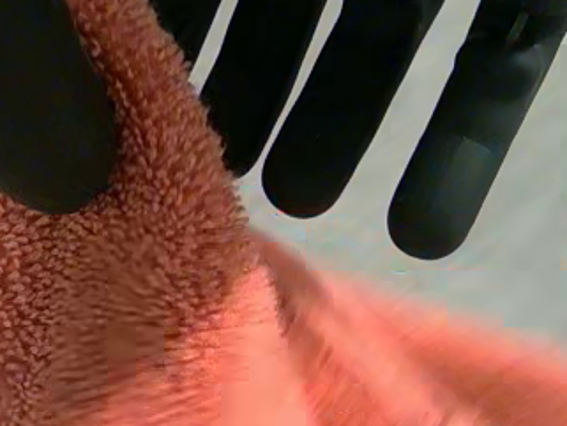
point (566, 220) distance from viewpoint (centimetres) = 53.2
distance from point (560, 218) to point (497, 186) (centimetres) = 5.1
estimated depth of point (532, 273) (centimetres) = 53.2
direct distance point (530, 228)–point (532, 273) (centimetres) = 3.3
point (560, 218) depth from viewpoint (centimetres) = 53.2
